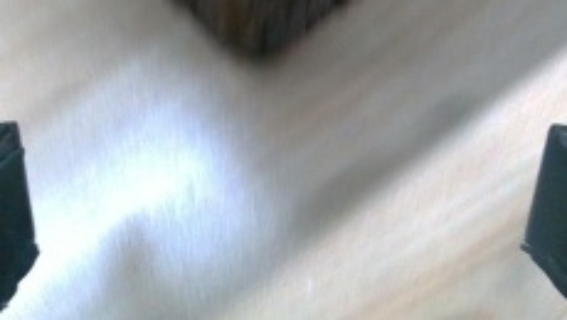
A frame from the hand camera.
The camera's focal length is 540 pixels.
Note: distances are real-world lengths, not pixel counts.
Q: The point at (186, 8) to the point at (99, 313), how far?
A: About 7.7 cm
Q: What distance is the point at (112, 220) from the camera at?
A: About 12.4 cm
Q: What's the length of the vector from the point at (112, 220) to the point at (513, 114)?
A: About 9.8 cm
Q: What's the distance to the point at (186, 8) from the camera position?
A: About 13.5 cm
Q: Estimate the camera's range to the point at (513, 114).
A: About 13.1 cm
